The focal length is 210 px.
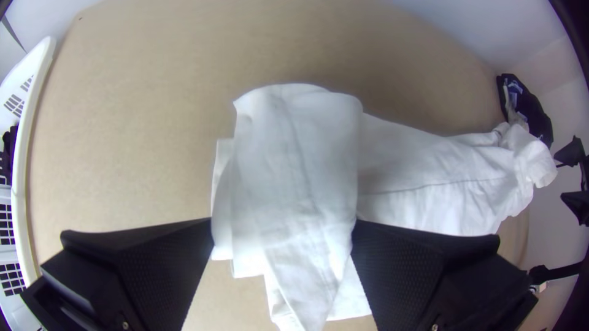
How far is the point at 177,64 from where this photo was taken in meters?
0.156

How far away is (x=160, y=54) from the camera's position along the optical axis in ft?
0.505

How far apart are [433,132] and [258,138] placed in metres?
0.231

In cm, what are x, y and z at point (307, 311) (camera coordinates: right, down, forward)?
(1.3, 6.7, 8.3)

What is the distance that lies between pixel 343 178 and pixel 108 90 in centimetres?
20.9

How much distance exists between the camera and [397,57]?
215 millimetres

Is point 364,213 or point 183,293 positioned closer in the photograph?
point 183,293

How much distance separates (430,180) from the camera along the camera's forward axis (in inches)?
5.04

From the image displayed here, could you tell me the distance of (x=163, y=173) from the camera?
0.141 metres

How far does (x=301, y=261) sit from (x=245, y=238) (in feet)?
0.084

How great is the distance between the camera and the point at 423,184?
0.128 metres

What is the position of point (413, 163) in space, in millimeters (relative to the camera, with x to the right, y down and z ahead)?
(94, -4, 128)

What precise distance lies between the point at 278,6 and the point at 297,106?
18.2 cm

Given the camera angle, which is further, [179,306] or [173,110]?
[173,110]

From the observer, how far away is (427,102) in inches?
8.41

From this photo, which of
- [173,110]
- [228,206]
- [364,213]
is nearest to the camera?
[228,206]

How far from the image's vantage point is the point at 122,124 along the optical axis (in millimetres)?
138

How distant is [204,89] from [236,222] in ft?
0.398

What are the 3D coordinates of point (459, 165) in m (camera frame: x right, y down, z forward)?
(0.158, -0.004, 0.136)

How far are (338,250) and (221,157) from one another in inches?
3.94

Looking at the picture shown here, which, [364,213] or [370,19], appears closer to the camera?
[364,213]

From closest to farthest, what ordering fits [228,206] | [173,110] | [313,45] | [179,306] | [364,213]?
[179,306], [228,206], [364,213], [173,110], [313,45]

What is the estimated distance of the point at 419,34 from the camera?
24.8 centimetres
